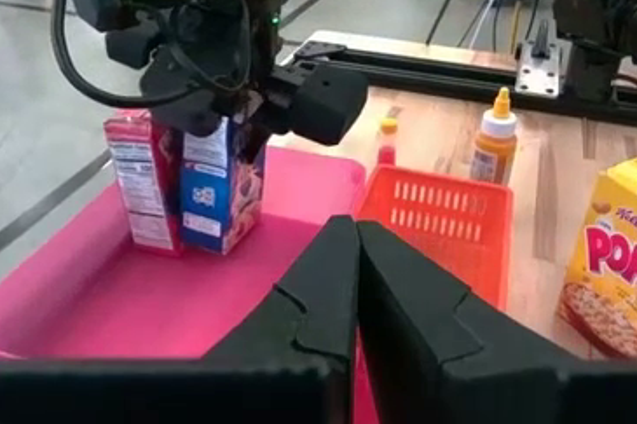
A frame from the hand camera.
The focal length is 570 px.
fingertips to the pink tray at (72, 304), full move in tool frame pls 17.9 cm to the left, then 19.5 cm down, then 24.8 cm forward
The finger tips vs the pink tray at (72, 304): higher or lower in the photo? higher
